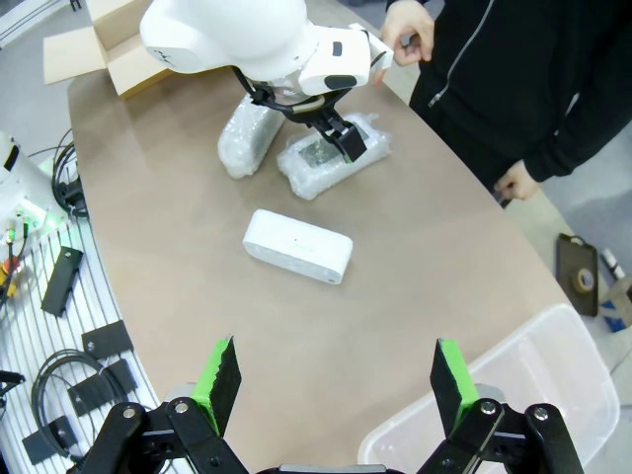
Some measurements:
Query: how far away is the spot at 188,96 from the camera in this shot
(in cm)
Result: The camera sees the spot at 188,96 at a depth of 63.3 centimetres.
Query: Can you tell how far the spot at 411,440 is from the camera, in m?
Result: The distance between the lens and the spot at 411,440 is 0.406 metres.
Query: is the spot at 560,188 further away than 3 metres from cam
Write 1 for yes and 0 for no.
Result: 0
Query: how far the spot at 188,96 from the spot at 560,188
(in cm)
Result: The spot at 188,96 and the spot at 560,188 are 192.6 centimetres apart.
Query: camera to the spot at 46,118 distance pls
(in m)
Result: From where the picture was taken, the spot at 46,118 is about 1.809 metres away.
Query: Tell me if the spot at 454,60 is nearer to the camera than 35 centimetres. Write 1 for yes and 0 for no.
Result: 0
